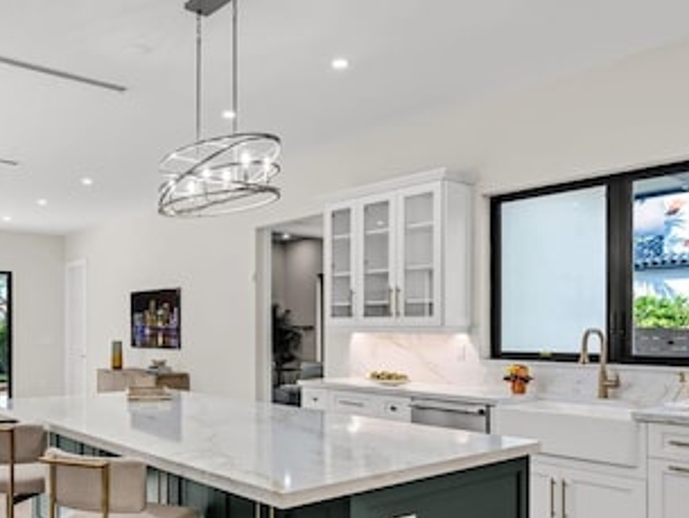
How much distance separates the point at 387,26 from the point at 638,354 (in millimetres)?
2367

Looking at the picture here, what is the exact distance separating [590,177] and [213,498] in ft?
10.4

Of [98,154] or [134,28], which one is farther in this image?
[98,154]

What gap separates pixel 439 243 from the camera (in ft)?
15.8

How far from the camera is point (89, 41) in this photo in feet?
12.3

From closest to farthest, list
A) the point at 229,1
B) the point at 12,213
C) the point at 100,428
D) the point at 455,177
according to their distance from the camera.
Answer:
the point at 100,428 < the point at 229,1 < the point at 455,177 < the point at 12,213

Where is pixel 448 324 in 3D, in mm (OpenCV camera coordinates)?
(691, 465, 4801)

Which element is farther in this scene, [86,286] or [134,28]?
[86,286]

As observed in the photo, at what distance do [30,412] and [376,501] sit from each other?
2085 millimetres

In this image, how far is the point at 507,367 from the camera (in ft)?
15.5

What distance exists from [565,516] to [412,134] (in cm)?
294

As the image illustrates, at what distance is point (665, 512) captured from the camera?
136 inches

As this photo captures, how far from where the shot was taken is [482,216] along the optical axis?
4.95 metres

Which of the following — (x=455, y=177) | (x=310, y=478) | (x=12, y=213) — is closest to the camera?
(x=310, y=478)

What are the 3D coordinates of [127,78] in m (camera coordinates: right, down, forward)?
(-1.36, -1.11, 4.30)

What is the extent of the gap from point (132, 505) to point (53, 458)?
11.9 inches

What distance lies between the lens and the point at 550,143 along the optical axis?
464cm

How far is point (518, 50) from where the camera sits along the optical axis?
4.16 m

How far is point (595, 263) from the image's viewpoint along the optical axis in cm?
454

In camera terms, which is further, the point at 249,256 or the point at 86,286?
the point at 86,286

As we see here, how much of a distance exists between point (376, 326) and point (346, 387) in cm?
52

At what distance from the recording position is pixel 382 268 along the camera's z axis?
521 centimetres

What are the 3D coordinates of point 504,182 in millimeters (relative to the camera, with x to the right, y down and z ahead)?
(1041, -486, 4834)
